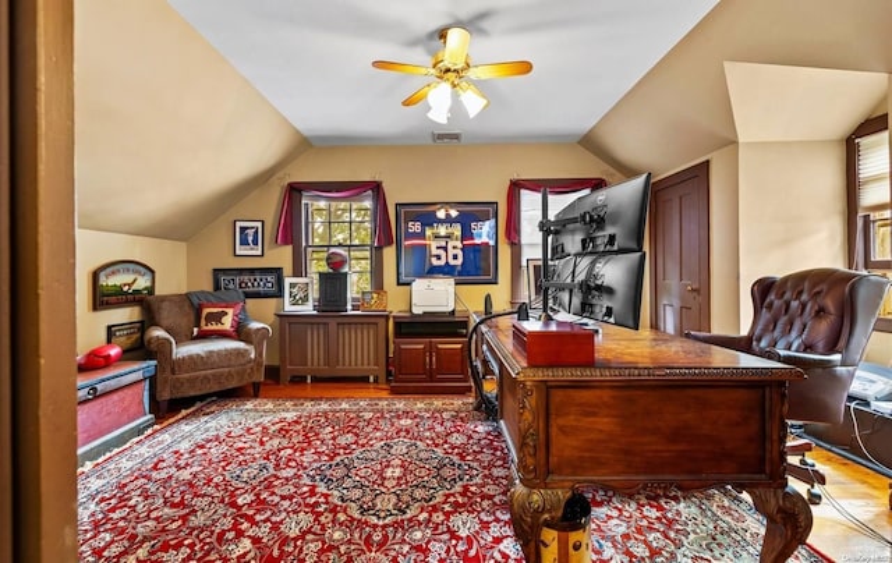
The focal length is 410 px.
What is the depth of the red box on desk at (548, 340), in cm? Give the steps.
Edges: (513, 342), (594, 342)
Physical size ≈ 22.4 cm
Size in pixels = 594 - 513 = 81 px
Distance = focal length * physical size / size in pixels = 410 * 22.4 / 81 = 113.4 cm
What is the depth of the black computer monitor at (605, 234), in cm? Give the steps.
Edges: (554, 216), (646, 216)
Physical size ≈ 29.2 cm
Size in pixels = 646 - 554 = 92 px
Distance = focal length * physical size / size in pixels = 410 * 29.2 / 92 = 130.1 cm
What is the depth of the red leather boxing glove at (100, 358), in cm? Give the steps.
Edges: (77, 364), (122, 350)
Physical size ≈ 32.2 cm
Size in pixels = sqrt((122 - 77)^2 + (364 - 350)^2) = 47 px
Distance = focal length * physical size / size in pixels = 410 * 32.2 / 47 = 280.9 cm
